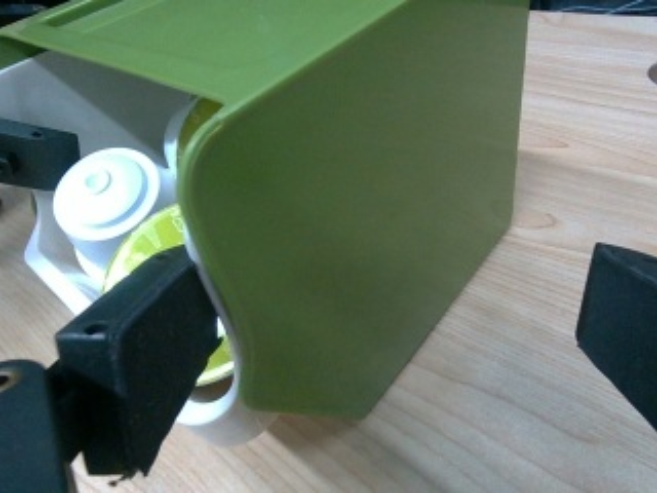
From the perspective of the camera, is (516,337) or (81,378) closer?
(81,378)

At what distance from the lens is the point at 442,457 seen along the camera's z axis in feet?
0.493

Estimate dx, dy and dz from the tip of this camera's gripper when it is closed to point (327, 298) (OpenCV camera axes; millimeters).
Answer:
(-15, 7, 7)

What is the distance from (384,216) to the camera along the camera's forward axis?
12.5cm

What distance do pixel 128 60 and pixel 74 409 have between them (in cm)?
8.1

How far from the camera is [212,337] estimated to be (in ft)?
0.308

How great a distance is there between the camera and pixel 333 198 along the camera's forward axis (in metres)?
0.105

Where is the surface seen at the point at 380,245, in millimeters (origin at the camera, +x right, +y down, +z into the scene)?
(15, 0, 129)

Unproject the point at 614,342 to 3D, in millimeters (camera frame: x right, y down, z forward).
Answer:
(54, 18, 81)

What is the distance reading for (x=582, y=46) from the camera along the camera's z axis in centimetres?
32.3

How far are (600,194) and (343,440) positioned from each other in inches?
6.77

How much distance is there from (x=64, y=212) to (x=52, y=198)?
27 mm

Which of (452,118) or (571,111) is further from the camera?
(571,111)

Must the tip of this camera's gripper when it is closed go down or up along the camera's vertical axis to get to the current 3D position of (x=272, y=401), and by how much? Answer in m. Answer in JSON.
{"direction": "down", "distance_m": 0.034}

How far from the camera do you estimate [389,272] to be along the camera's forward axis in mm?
138

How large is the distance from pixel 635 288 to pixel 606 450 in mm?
94

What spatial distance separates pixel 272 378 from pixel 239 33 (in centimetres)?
8.6

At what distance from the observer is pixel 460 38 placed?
0.396 ft

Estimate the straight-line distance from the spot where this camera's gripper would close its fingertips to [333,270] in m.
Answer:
0.014

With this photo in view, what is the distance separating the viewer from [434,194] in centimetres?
14.2

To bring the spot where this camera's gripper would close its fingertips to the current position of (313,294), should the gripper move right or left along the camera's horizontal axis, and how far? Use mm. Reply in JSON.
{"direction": "left", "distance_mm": 19}

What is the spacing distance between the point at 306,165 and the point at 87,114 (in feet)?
0.429

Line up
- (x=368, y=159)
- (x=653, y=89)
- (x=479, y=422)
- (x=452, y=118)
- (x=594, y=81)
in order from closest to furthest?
(x=368, y=159) → (x=452, y=118) → (x=479, y=422) → (x=653, y=89) → (x=594, y=81)

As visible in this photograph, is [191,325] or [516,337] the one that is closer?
[191,325]

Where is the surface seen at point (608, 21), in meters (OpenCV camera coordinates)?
(0.224, -0.179, 0.341)

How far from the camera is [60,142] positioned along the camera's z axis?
0.527 ft

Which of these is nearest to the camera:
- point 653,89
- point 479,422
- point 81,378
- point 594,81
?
point 81,378
